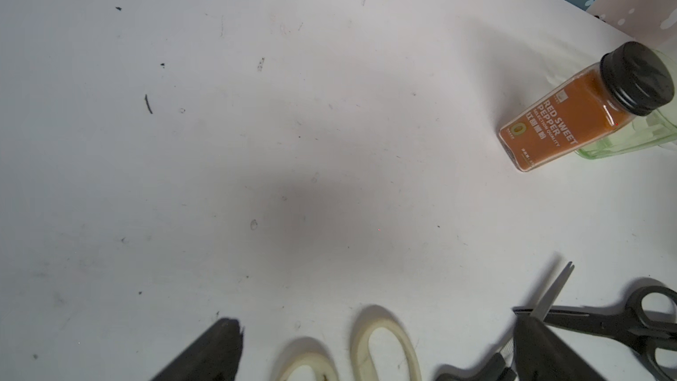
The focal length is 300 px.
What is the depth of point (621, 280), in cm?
25.8
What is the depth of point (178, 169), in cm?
18.1
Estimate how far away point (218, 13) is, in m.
0.226
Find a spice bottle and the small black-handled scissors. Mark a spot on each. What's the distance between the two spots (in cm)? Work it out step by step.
Spice bottle: at (624, 87), depth ≈ 17.8 cm
Small black-handled scissors: at (645, 334), depth ≈ 23.5 cm
Gap in the image plane ≈ 18.1 cm
Depth gap = 23.5 − 17.8 = 5.7 cm
Total distance = √(gap in the image plane² + depth gap²) = √(18.1² + 5.7²) = 19.0 cm
